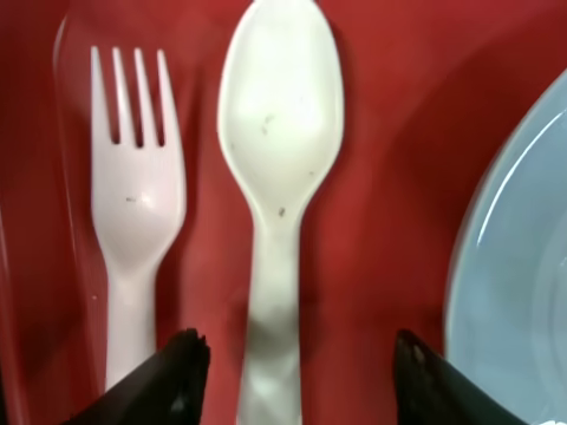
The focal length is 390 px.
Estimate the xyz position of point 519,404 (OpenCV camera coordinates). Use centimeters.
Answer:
(7.5, 6.1, 11.8)

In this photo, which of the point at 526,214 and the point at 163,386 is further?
the point at 526,214

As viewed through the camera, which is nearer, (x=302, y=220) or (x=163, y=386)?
(x=163, y=386)

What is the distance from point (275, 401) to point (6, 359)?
7.3cm

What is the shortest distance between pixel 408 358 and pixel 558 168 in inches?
3.03

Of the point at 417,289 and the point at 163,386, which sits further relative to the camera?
the point at 417,289

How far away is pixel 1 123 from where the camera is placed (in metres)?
0.098

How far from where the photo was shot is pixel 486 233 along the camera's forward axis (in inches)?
4.36

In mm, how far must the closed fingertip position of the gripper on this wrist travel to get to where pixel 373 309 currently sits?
32

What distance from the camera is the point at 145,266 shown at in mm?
107

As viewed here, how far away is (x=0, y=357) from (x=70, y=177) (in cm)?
5.0

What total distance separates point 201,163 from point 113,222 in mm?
28

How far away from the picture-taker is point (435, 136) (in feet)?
0.364

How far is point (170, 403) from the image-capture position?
74mm

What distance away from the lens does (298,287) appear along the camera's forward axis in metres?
0.114

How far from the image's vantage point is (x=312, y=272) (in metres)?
0.114

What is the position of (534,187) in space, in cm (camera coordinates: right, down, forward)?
(7.5, -0.8, 11.0)

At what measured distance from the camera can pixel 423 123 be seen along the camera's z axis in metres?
0.111

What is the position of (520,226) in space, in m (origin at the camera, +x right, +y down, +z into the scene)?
(0.072, 0.004, 0.112)

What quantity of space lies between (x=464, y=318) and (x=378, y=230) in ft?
0.122

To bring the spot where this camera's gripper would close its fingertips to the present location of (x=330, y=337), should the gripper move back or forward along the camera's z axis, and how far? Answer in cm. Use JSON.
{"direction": "forward", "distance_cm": 2.1}

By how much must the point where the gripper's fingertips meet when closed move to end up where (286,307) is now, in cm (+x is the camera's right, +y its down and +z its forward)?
(-0.2, -0.7, 1.3)

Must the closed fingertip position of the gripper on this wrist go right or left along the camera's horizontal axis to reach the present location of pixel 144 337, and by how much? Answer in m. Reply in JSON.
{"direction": "left", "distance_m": 0.042}

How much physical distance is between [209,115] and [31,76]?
0.046 meters

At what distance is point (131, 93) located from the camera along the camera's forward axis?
0.107 meters
